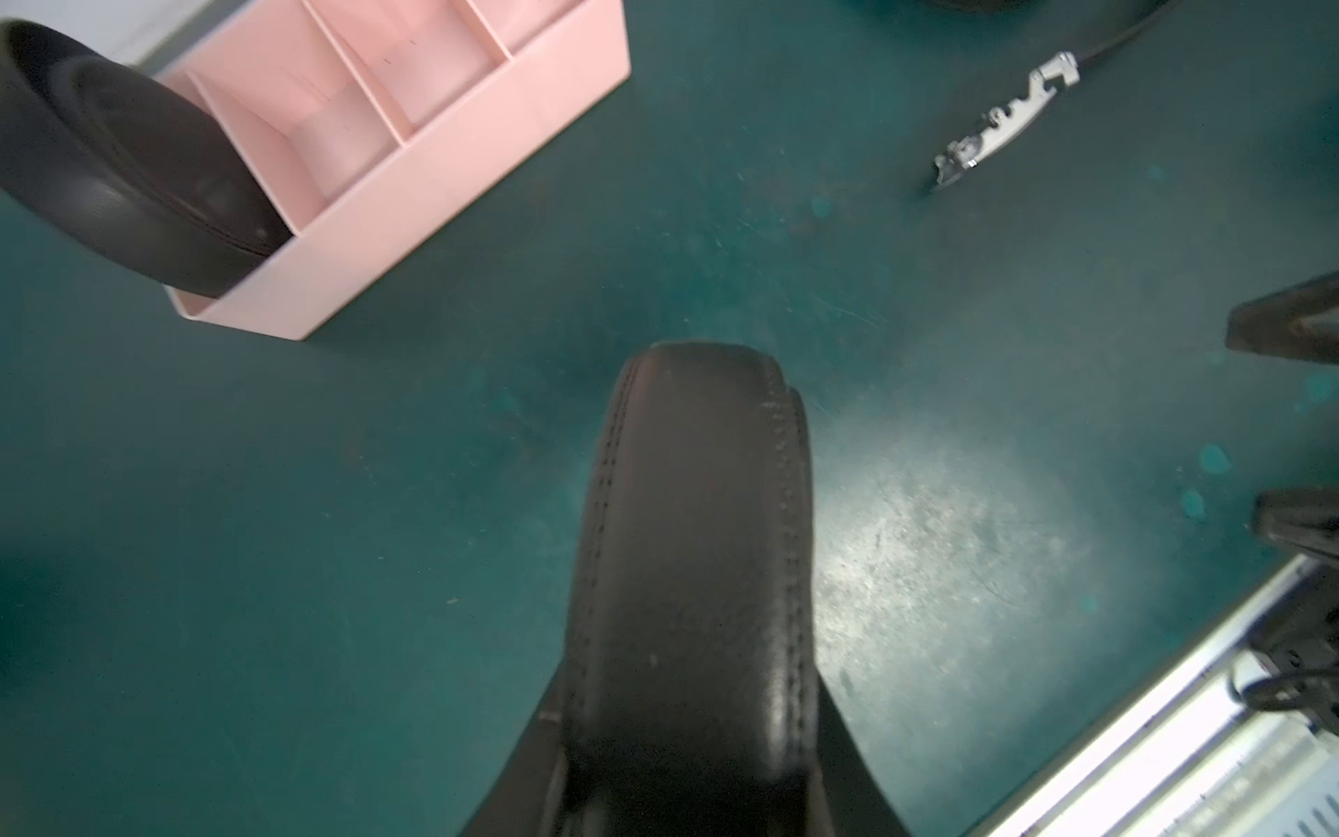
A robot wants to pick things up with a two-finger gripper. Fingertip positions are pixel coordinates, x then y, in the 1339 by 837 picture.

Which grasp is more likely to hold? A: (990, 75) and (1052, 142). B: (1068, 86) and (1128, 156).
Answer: A

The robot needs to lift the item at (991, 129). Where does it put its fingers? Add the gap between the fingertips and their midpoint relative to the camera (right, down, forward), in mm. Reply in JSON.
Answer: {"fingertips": [[978, 103], [1018, 154]], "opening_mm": 39, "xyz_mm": [207, -162, 289]}

